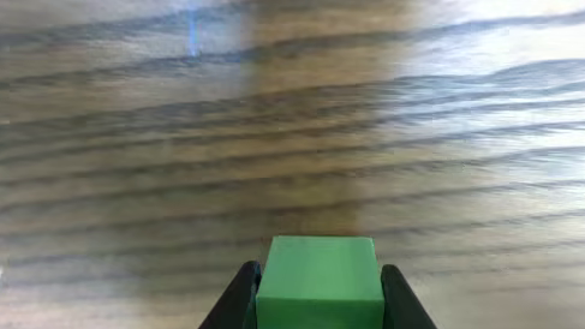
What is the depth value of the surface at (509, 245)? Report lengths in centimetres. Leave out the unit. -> 11.5
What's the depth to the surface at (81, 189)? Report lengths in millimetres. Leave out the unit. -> 109
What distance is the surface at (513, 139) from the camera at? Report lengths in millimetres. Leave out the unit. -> 106
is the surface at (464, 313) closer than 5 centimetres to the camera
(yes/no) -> no
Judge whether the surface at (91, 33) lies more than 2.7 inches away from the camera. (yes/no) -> yes
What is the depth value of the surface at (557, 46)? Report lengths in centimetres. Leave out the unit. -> 9.8
